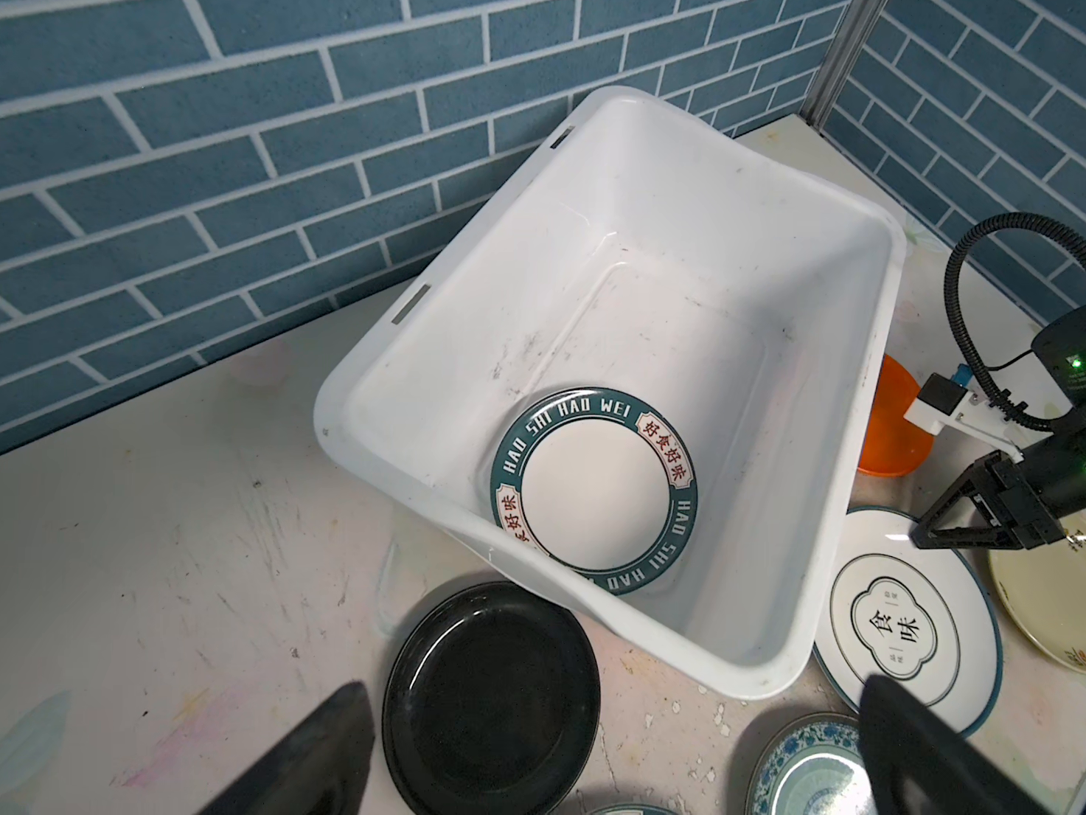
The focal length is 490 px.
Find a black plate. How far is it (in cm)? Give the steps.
Location: (492, 706)
Edges: (385, 698), (599, 698)
Size in pixels = 599 - 385 = 214 px
Actual size ≈ 14.9 cm
Depth = focal length * actual size / size in pixels = 490 * 14.9 / 214 = 34.1 cm
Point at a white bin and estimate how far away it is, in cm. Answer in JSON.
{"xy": [668, 269], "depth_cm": 56.8}
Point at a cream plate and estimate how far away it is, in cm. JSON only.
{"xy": [1067, 588], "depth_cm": 47.5}
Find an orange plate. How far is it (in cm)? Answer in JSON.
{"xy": [894, 444], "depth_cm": 50.6}
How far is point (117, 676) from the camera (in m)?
0.34
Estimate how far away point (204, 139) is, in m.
0.34
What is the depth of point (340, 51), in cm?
34.8
